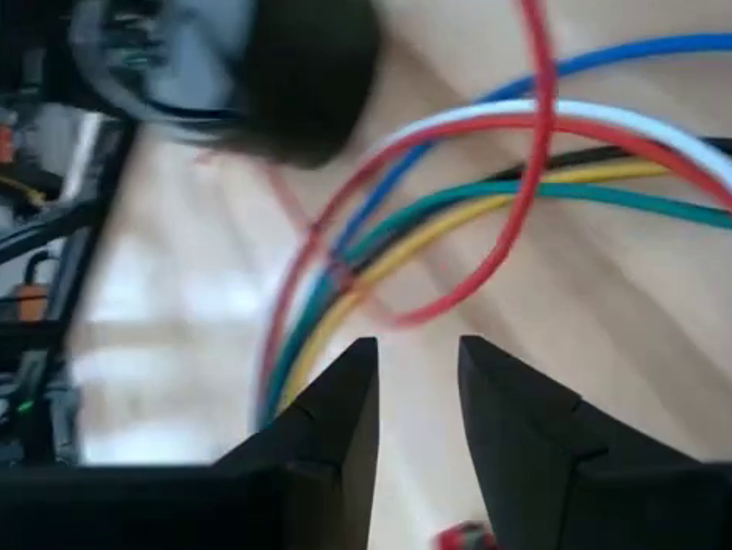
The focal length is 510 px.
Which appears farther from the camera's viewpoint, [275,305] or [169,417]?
[169,417]

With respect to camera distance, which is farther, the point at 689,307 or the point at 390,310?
the point at 390,310

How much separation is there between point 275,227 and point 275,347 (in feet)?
0.24

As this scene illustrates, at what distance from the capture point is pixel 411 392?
0.22 metres

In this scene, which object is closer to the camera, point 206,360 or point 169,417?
point 206,360

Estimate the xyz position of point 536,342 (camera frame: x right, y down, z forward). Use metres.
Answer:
(0.060, 0.024, 0.178)

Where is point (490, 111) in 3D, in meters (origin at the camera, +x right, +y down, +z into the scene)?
(0.047, -0.061, 0.188)

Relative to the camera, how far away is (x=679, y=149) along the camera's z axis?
13.7 cm

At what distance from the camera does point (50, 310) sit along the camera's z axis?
2.161ft

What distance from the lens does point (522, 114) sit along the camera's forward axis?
179mm

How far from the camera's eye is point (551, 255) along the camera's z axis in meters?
0.17

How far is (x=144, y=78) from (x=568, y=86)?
187mm

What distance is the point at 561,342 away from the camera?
171 mm

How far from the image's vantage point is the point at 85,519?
35 millimetres

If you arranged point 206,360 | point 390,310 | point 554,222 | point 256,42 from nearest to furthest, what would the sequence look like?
point 554,222, point 256,42, point 390,310, point 206,360

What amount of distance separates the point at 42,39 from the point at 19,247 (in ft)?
0.76

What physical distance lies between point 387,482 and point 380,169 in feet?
0.47

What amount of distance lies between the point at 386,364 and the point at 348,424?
0.17m

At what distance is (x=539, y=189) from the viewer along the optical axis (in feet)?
0.58

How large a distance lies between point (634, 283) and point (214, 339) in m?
0.28

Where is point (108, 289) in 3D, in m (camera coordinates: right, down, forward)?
(-0.278, 0.016, 0.547)

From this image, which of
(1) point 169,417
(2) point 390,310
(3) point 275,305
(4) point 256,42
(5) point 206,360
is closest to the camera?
(4) point 256,42

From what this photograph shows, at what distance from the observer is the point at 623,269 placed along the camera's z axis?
0.16m
